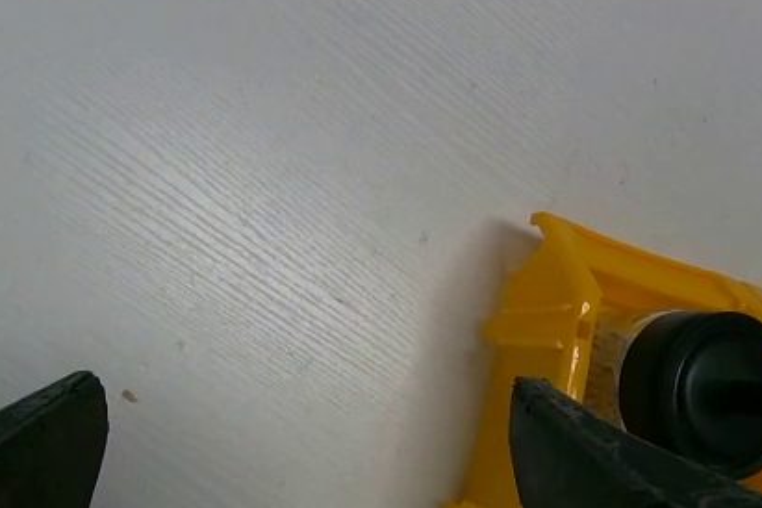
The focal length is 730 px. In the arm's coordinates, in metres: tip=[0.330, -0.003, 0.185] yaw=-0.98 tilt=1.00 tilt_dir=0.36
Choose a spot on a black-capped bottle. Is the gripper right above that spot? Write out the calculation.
Black-capped bottle: pixel (712, 390)
Spot straight below the gripper: (183, 376)
Gap right in the image ≈ 0.170 m
Gap up in the image ≈ -0.003 m
Image right, in the arm's axes = (cos(yaw), sin(yaw)) = (cos(-0.98), sin(-0.98)) = (0.557, -0.830)
Image up, in the arm's axes = (-sin(yaw), cos(yaw)) = (0.830, 0.557)
Move = gap right × image right + gap up × image up = 0.170 × (0.557, -0.830) + (-0.003) × (0.830, 0.557) = (0.092, -0.143) m
Target = tip + move = (0.330, -0.003) + (0.092, -0.143) = (0.422, -0.146) m
Length of the move = √(0.092² + (-0.143)²) = 0.170 m
Lined up (within 0.02 m)? 0.170 ≥ 0.02, so no
